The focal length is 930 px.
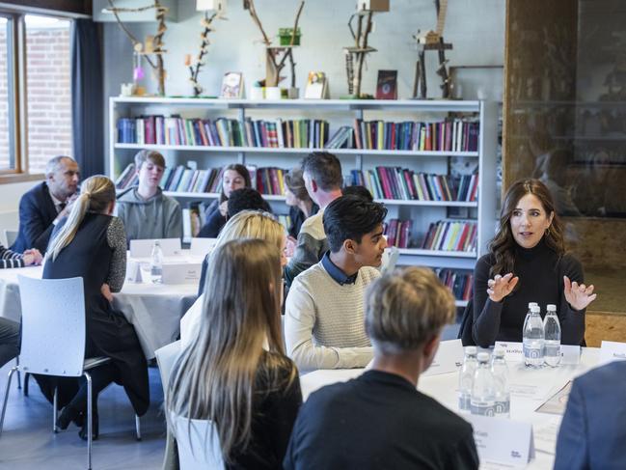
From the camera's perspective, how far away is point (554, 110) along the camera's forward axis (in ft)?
22.0

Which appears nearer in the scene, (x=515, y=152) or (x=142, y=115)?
(x=515, y=152)

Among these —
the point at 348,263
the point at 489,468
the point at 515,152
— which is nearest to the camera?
the point at 489,468

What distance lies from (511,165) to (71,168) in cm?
295

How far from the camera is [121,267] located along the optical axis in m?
4.88

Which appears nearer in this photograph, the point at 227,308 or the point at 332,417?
the point at 332,417

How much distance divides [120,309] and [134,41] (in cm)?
412

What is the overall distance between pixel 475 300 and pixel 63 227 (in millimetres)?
2178

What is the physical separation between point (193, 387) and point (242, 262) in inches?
13.6

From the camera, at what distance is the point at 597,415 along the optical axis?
1762 millimetres

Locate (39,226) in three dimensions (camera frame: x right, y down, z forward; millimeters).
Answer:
(-1801, -57, 6129)

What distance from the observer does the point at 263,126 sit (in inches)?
320

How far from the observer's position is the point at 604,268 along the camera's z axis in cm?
656

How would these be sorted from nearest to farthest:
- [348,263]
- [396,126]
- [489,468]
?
[489,468]
[348,263]
[396,126]

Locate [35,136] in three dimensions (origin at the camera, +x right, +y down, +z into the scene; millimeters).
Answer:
(-2580, -914, 8656)

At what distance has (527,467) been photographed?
2.33m

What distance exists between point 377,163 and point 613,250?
2365 mm

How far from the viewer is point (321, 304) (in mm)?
3416

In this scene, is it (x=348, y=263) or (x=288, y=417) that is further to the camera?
(x=348, y=263)

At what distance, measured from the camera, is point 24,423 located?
16.7 ft

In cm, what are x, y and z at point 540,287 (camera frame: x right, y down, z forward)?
(94, 22, 386)

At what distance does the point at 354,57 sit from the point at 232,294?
594 centimetres

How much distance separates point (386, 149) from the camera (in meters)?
7.83
